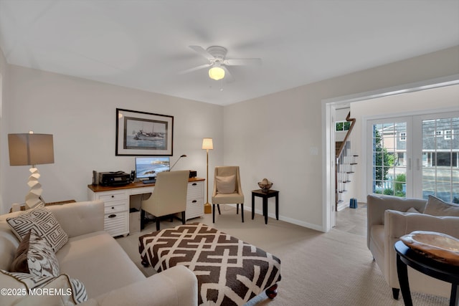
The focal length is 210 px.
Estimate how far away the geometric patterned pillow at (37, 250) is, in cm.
110.0
